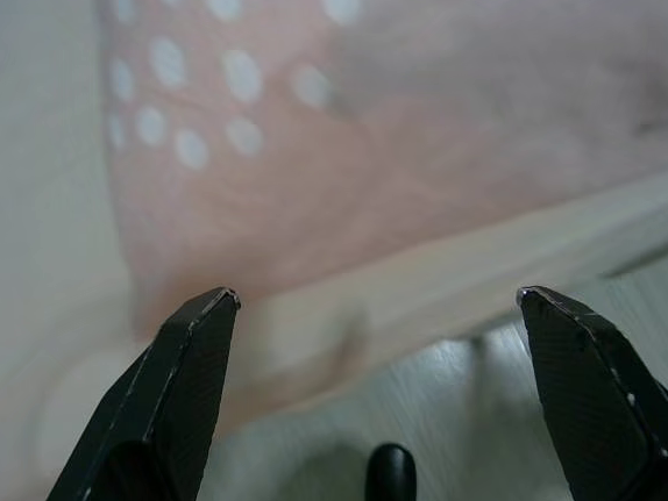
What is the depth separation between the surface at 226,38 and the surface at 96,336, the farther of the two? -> 111 millimeters
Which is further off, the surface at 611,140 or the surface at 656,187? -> The surface at 656,187
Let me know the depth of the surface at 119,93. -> 186 millimeters
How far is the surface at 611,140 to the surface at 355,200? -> 118 millimeters
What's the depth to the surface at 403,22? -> 153 millimeters
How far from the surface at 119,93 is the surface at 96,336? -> 148 millimeters
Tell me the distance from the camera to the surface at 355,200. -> 201 millimeters
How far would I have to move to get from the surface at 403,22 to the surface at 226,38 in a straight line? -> 59 millimeters
